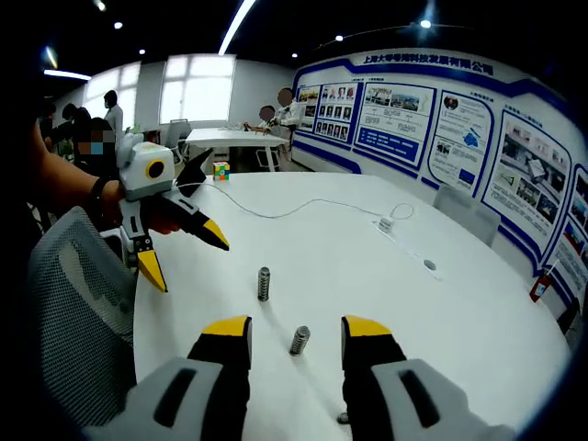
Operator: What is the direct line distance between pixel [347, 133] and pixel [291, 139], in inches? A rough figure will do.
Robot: Approx. 37 in
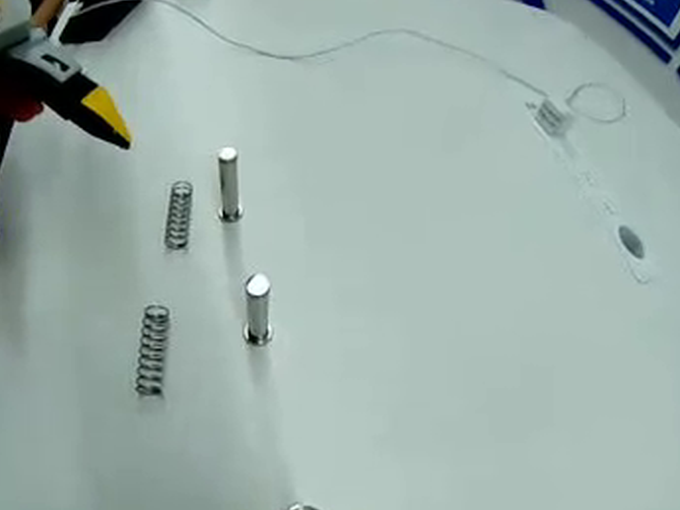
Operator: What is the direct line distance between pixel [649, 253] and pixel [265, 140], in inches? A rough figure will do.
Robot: Approx. 16 in
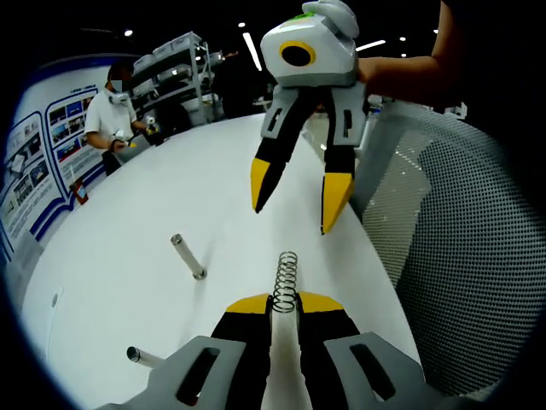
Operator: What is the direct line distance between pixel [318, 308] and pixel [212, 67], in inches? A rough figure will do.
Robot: Approx. 135 in
